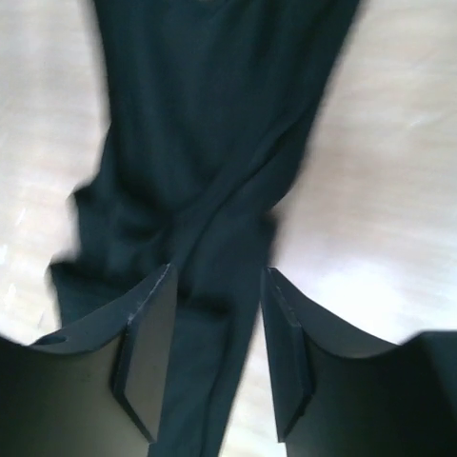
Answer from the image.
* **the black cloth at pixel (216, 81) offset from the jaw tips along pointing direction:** 13.8 cm
